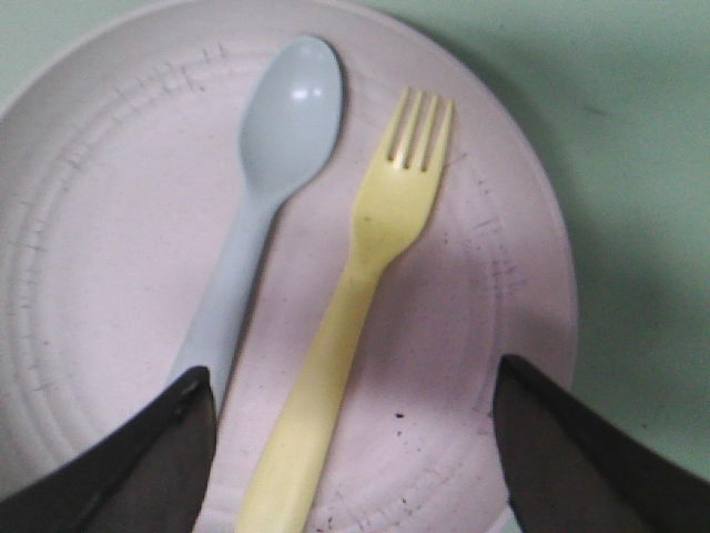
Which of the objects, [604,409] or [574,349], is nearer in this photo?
[574,349]

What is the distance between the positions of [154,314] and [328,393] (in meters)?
0.067

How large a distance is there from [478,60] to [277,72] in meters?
0.069

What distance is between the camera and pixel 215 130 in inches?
7.51

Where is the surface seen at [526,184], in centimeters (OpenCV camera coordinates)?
(5.3, -2.1, 16.5)

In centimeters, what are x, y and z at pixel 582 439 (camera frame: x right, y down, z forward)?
(3.4, 2.7, 8.1)

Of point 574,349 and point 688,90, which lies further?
point 688,90

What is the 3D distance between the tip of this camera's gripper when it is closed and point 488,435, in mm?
74

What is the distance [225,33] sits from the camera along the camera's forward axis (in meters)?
0.182

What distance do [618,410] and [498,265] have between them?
0.204ft

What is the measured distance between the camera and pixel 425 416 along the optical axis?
0.183m

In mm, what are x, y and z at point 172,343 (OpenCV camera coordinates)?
(-62, 31, 189)

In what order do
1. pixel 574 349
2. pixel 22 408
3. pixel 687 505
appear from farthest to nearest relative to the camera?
pixel 22 408, pixel 574 349, pixel 687 505

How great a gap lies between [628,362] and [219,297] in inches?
5.42

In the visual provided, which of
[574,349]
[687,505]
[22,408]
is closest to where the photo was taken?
[687,505]

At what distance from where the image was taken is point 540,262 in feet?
0.546

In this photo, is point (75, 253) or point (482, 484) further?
point (75, 253)

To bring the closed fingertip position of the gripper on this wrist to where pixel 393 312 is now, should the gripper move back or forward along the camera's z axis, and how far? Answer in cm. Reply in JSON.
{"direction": "forward", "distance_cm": 6.9}

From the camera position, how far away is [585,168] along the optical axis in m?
0.185

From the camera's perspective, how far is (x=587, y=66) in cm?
18.6

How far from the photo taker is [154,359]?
18.9cm

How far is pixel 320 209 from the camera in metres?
0.188

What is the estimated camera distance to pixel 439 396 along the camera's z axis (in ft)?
0.606

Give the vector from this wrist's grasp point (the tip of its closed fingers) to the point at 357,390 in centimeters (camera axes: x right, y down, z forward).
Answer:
(-0.1, 1.4, 6.9)

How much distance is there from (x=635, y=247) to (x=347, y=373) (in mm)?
104

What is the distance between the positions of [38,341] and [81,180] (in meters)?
0.057

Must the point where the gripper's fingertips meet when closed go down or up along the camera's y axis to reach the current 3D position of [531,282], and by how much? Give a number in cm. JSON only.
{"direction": "up", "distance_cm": 2.3}
